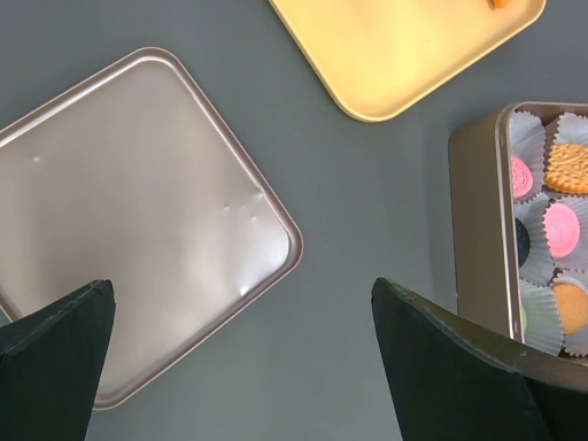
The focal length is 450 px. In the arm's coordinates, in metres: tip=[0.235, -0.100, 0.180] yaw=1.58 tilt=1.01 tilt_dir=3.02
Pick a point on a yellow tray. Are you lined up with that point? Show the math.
Yellow tray: at (387, 28)
Spot straight below the gripper: (195, 289)
Offset right in the image ≈ 0.148 m
Offset up in the image ≈ 0.205 m
Image right, in the arm's axes = (cos(yaw), sin(yaw)) = (cos(1.58), sin(1.58)) = (-0.009, 1.000)
Image up, in the arm's axes = (-sin(yaw), cos(yaw)) = (-1.000, -0.009)
Move = offset right × image right + offset up × image up = 0.148 × (-0.009, 1.000) + 0.205 × (-1.000, -0.009) = (-0.206, 0.146) m
Target = tip + move = (0.235, -0.100) + (-0.206, 0.146) = (0.029, 0.046) m
Distance to move = √((-0.206)² + 0.146²) = 0.252 m
Lined up (within 0.02 m)? 0.252 ≥ 0.02, so no
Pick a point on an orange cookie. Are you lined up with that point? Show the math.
Orange cookie: at (573, 165)
Spot straight below the gripper: (195, 289)
Offset right in the image ≈ 0.292 m
Offset up in the image ≈ 0.095 m
Image right, in the arm's axes = (cos(yaw), sin(yaw)) = (cos(1.58), sin(1.58)) = (-0.009, 1.000)
Image up, in the arm's axes = (-sin(yaw), cos(yaw)) = (-1.000, -0.009)
Move = offset right × image right + offset up × image up = 0.292 × (-0.009, 1.000) + 0.095 × (-1.000, -0.009) = (-0.098, 0.291) m
Target = tip + move = (0.235, -0.100) + (-0.098, 0.291) = (0.137, 0.191) m
Distance to move = √((-0.098)² + 0.291²) = 0.307 m
Lined up (within 0.02 m)? 0.307 ≥ 0.02, so no
